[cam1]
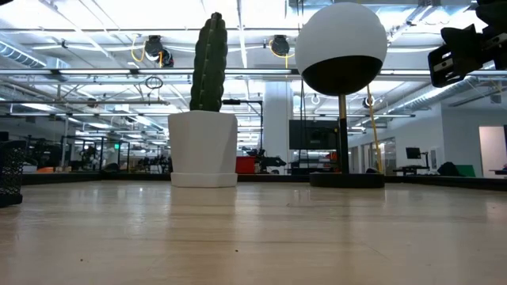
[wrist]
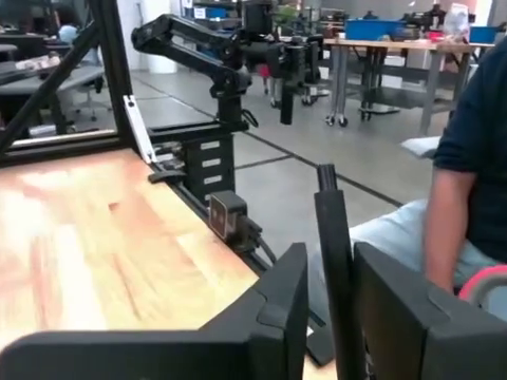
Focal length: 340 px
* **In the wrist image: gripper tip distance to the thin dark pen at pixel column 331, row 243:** 0.4 cm
